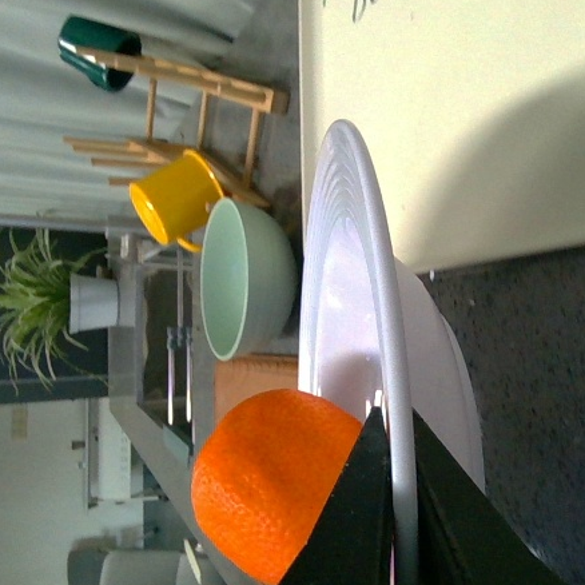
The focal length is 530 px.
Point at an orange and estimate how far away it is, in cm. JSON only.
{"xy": [270, 462], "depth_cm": 16.2}
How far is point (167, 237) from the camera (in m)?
0.499
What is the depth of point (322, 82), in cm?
39.8
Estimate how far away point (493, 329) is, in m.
0.243
